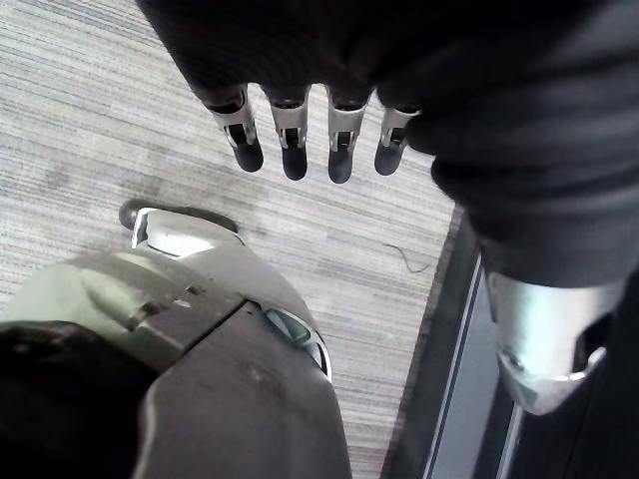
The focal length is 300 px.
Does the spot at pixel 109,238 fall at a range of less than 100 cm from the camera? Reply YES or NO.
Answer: YES
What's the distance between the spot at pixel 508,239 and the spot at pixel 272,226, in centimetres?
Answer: 54.0 cm
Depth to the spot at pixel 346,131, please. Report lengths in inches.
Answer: 5.7 in
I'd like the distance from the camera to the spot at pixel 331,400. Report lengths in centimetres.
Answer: 17.0 cm
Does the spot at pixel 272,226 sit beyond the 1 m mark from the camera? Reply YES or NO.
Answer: NO
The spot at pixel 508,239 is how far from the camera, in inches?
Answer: 2.8 in
